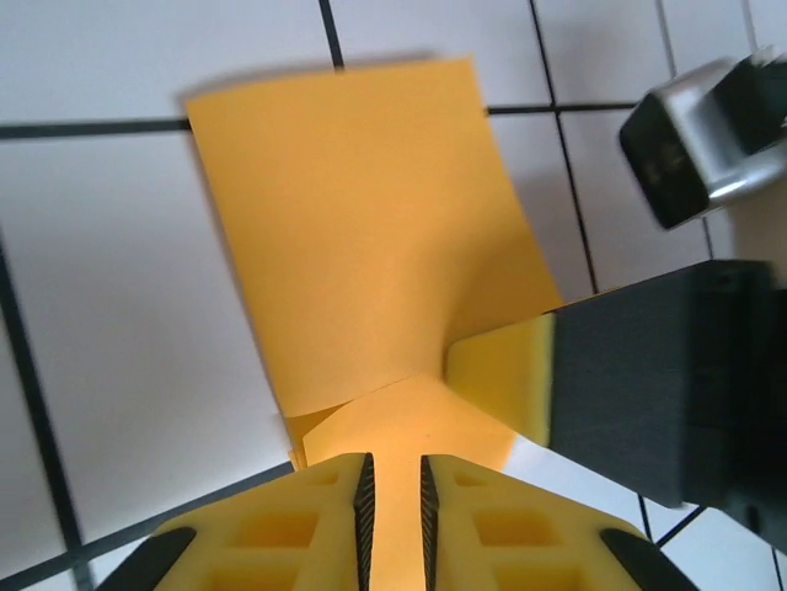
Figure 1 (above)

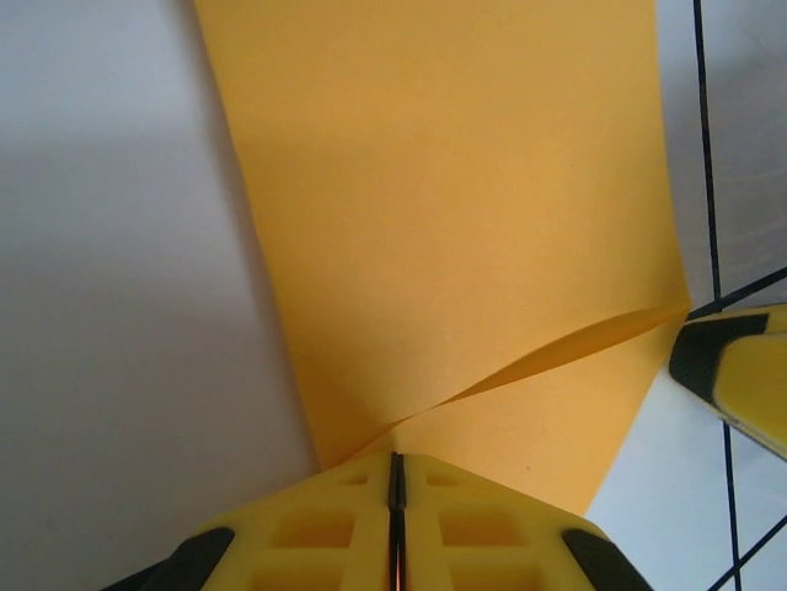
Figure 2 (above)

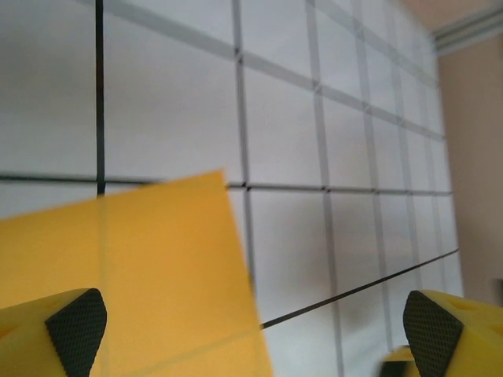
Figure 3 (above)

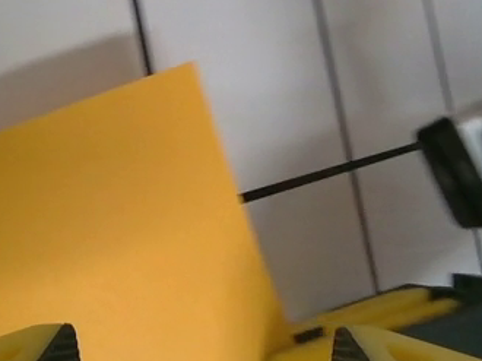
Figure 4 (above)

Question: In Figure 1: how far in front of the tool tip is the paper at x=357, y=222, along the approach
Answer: 76 millimetres.

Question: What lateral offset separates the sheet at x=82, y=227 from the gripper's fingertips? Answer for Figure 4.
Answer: 36 millimetres to the left.

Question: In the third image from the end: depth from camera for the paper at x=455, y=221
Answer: 100 millimetres.

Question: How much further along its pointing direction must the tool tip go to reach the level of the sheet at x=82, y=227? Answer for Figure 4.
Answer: 72 millimetres.

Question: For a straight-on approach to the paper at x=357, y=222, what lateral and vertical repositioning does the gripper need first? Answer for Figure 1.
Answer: 12 millimetres to the left, 26 millimetres up.

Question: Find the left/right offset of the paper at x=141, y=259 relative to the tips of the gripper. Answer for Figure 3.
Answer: 60 millimetres to the left.

